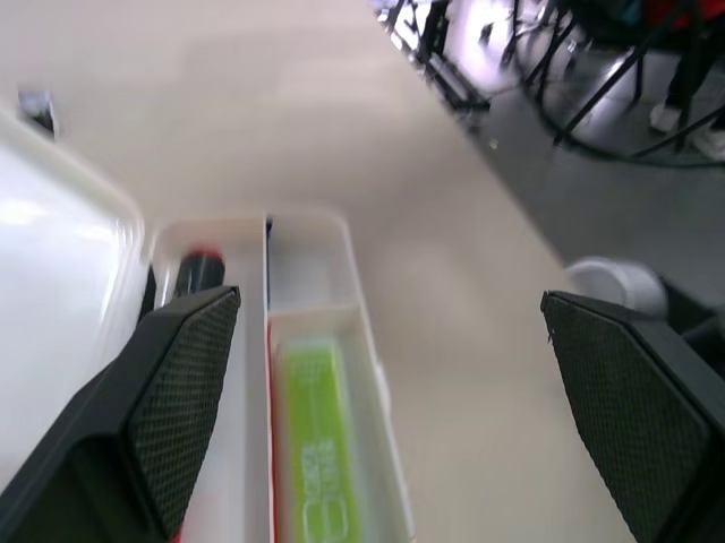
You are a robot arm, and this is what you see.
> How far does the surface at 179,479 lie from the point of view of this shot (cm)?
Approx. 7.0 cm
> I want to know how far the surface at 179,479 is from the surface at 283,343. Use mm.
Approx. 109 mm
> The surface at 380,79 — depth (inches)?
Approx. 14.0 in
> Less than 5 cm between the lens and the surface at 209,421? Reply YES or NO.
NO
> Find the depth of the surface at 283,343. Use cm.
Approx. 17.9 cm
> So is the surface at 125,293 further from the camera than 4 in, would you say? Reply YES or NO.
YES
